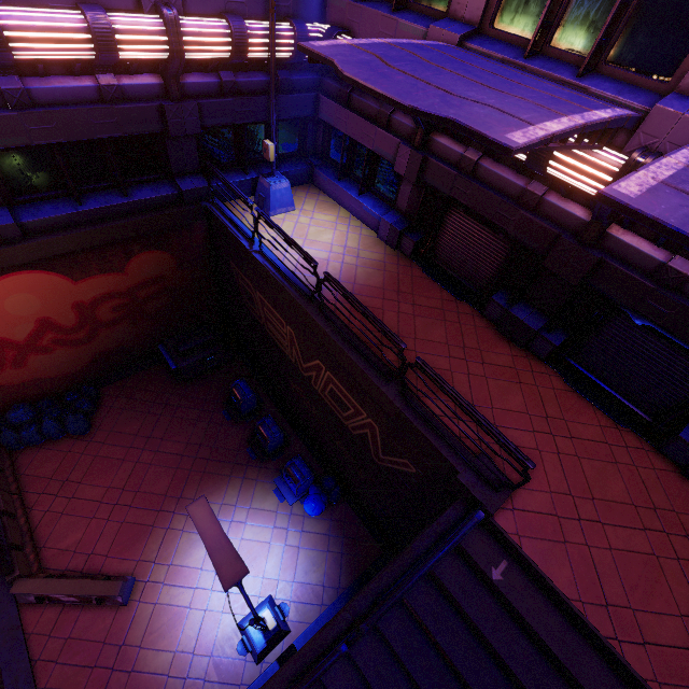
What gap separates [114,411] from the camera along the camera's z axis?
1238cm

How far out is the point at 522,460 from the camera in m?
5.50

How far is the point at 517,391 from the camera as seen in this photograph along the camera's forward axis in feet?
27.6

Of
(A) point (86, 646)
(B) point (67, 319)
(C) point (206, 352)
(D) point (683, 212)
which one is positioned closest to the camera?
(D) point (683, 212)

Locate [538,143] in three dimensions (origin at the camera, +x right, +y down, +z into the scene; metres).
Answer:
(2.26, -2.33, 4.00)

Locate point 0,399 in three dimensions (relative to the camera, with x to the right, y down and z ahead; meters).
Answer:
(-11.17, 1.80, 11.19)

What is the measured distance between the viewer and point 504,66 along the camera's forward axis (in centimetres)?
646

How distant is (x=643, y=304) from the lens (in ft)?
22.8

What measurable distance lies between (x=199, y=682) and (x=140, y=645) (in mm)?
1749

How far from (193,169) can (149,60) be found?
2793 mm

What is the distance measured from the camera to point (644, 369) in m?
7.92

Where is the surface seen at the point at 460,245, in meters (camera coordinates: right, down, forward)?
(3.46, -2.94, 10.29)

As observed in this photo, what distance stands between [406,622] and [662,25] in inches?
445

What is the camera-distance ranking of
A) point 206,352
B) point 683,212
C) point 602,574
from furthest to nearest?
1. point 206,352
2. point 602,574
3. point 683,212

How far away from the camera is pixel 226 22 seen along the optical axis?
833 cm

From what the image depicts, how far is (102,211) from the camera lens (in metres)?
9.67

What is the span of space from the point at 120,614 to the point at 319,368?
8.20m

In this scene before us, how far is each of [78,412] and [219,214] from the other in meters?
8.09

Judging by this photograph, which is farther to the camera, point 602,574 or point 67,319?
point 67,319

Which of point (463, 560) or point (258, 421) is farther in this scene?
point (258, 421)

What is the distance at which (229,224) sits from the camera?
10570 millimetres

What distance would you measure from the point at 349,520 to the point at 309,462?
2.32 metres

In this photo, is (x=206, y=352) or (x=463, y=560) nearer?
(x=463, y=560)
